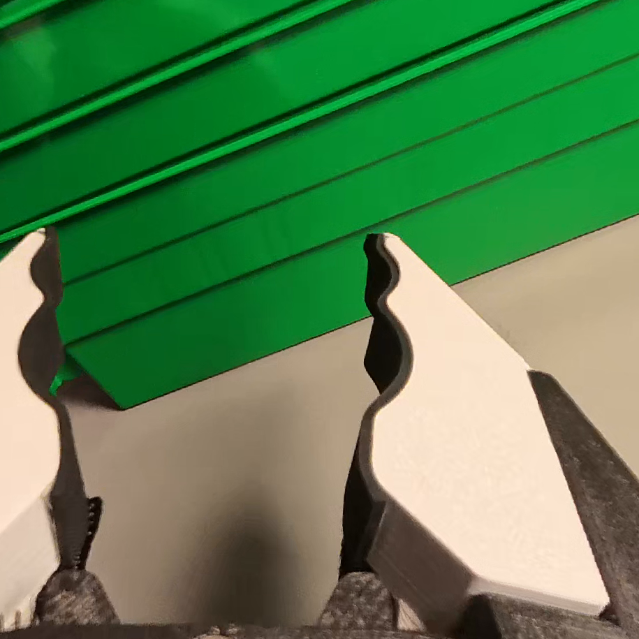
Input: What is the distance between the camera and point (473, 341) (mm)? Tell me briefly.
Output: By my estimate, point (473, 341) is 104 millimeters from the camera.
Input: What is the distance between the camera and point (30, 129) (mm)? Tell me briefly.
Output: By my estimate, point (30, 129) is 139 millimeters from the camera.
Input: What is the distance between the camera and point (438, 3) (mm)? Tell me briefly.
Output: By my estimate, point (438, 3) is 157 millimeters from the camera.
